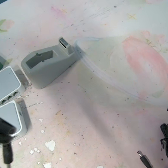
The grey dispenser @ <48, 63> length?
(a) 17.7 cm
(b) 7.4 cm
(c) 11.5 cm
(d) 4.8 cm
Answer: (c)
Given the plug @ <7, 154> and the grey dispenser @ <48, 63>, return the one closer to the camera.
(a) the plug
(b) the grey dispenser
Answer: (a)
